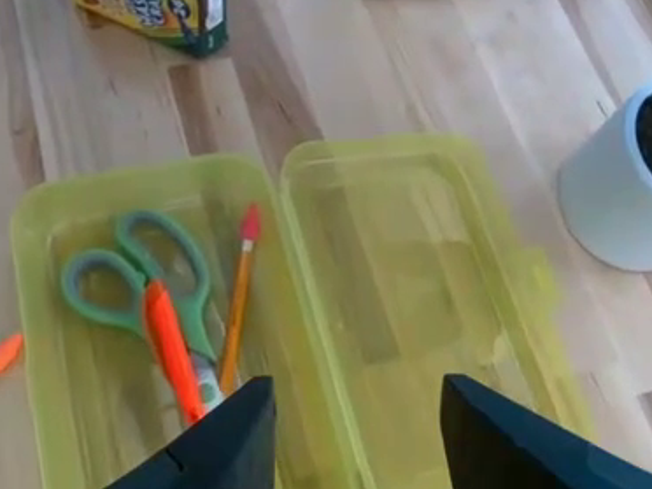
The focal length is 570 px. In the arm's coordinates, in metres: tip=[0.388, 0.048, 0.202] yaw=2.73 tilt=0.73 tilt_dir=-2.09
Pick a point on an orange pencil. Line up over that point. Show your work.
Orange pencil: at (251, 226)
Where the gripper would land: (297, 476)
Offset right in the image: about -0.029 m
Offset up in the image: about 0.142 m
Image right, in the arm's axes = (cos(yaw), sin(yaw)) = (cos(2.73), sin(2.73)) = (-0.916, 0.400)
Image up, in the arm's axes = (-sin(yaw), cos(yaw)) = (-0.400, -0.916)
Move = offset right * image right + offset up * image up = -0.029 * (-0.916, 0.400) + 0.142 * (-0.400, -0.916) = (-0.030, -0.142) m
New position = tip + move = (0.388, 0.048) + (-0.030, -0.142) = (0.358, -0.094) m
Length of the move = sqrt((-0.030)^2 + (-0.142)^2) = 0.145 m
Lined up already (within 0.02 m)? 0.145 >= 0.02, so no
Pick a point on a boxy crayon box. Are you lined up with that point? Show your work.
Boxy crayon box: at (172, 11)
Where the gripper would land: (297, 476)
Offset right in the image: about -0.083 m
Offset up in the image: about 0.273 m
Image right, in the arm's axes = (cos(yaw), sin(yaw)) = (cos(2.73), sin(2.73)) = (-0.916, 0.400)
Image up, in the arm's axes = (-sin(yaw), cos(yaw)) = (-0.400, -0.916)
Move = offset right * image right + offset up * image up = -0.083 * (-0.916, 0.400) + 0.273 * (-0.400, -0.916) = (-0.033, -0.283) m
New position = tip + move = (0.388, 0.048) + (-0.033, -0.283) = (0.355, -0.235) m
Length of the move = sqrt((-0.033)^2 + (-0.283)^2) = 0.285 m
Lined up (within 0.02 m)? 0.285 >= 0.02, so no
